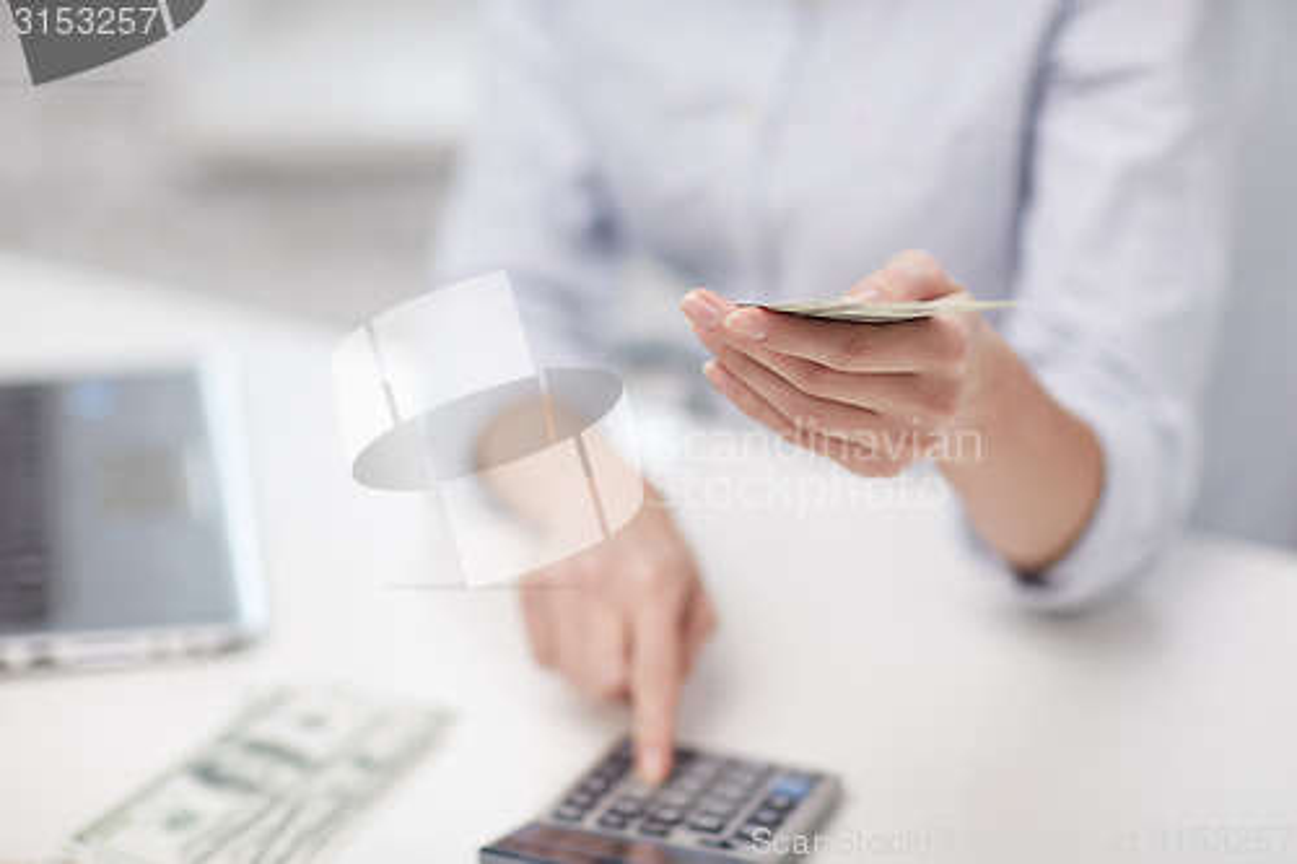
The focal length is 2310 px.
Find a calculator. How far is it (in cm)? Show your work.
Pixel: (675, 813)
Edges: (483, 849), (839, 795)
Span in the image = sqrt((839 - 483)^2 + (849 - 795)^2) = 360 px
Actual span: about 12.6 cm
Depth = focal length * actual span / span in the image = 2310 * 12.6 / 360 = 80.8 cm
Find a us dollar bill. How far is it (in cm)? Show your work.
Pixel: (271, 782)
Edges: (76, 852), (447, 712)
Span in the image = sqrt((447 - 76)^2 + (852 - 712)^2) = 397 px
Actual span: about 14.5 cm
Depth = focal length * actual span / span in the image = 2310 * 14.5 / 397 = 84.4 cm
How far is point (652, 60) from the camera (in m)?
1.078
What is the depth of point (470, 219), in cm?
115.4
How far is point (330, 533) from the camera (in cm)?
103.1
